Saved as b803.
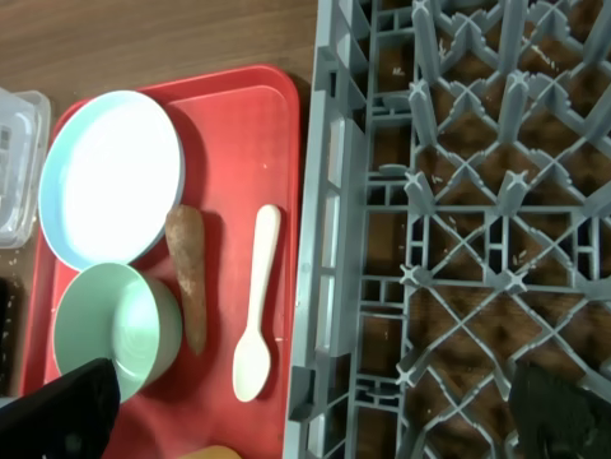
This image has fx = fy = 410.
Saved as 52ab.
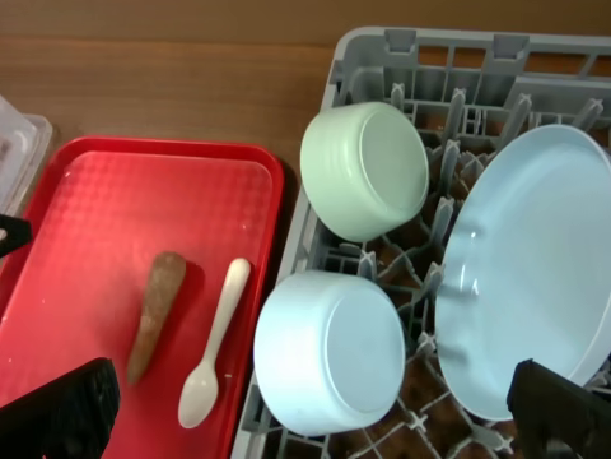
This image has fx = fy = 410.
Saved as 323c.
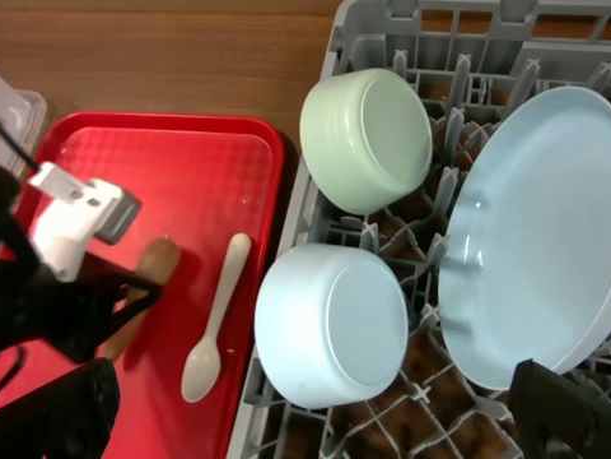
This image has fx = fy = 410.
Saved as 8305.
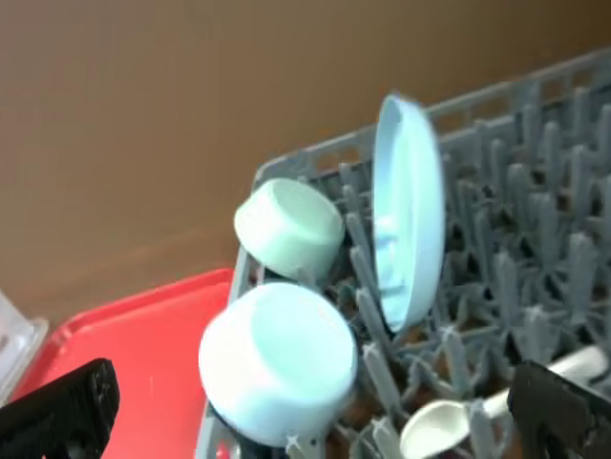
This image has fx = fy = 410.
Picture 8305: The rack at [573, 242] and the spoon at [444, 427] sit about 16 centimeters from each other.
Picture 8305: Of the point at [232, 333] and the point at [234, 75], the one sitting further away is the point at [234, 75].
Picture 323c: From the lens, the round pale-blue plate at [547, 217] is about 27 centimeters away.
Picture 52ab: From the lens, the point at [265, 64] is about 52 centimeters away.
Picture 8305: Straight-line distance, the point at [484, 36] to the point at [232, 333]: 50 centimeters.
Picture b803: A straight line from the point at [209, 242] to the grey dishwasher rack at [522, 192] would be 26 centimeters long.
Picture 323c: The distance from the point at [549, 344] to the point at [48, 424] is 24 centimeters.
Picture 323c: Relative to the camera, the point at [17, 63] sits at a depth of 57 centimeters.
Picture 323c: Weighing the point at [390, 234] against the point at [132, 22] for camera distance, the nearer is the point at [390, 234].
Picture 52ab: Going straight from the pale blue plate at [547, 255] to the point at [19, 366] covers 49 centimeters.
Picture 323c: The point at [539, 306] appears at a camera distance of 26 centimeters.
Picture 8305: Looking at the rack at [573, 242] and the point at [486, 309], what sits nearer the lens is the rack at [573, 242].
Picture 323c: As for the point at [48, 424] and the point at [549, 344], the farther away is the point at [549, 344].
